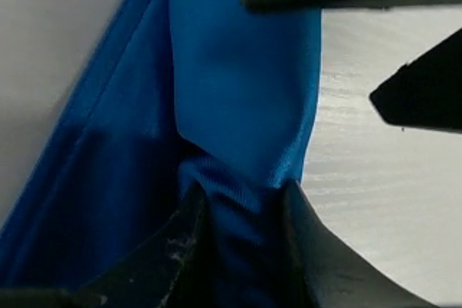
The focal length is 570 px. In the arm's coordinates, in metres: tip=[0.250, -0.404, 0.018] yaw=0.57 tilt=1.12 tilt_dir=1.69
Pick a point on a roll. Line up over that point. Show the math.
Roll: at (243, 78)
Spot straight below the gripper: (241, 193)
Gap right in the picture: about -0.010 m
Gap up in the picture: about 0.028 m
Picture right, in the arm's axes = (cos(yaw), sin(yaw)) = (cos(0.57), sin(0.57)) = (0.842, 0.540)
Picture up, in the arm's axes = (-sin(yaw), cos(yaw)) = (-0.540, 0.842)
Move = gap right * picture right + gap up * picture up = -0.010 * (0.842, 0.540) + 0.028 * (-0.540, 0.842) = (-0.024, 0.018) m
Target = tip + move = (0.250, -0.404) + (-0.024, 0.018) = (0.226, -0.386) m
Distance to move = sqrt((-0.024)^2 + 0.018^2) = 0.030 m
Lined up before the move (within 0.02 m)? 0.030 >= 0.02, so no
